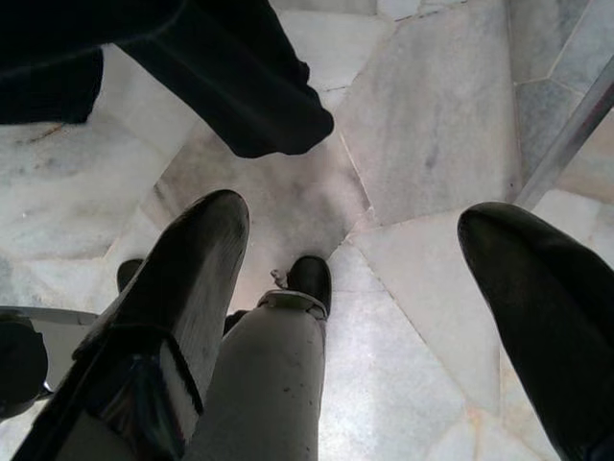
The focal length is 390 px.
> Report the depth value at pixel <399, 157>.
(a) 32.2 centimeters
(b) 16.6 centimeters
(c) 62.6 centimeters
(c)
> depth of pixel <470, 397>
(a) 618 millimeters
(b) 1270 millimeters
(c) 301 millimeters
(a)
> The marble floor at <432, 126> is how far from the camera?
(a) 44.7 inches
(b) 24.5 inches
(b)
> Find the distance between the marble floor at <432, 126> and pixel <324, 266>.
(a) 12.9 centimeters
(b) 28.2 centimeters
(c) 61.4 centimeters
(b)
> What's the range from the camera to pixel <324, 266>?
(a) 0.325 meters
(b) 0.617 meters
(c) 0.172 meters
(b)
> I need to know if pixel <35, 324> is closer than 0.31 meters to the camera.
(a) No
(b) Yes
(a)
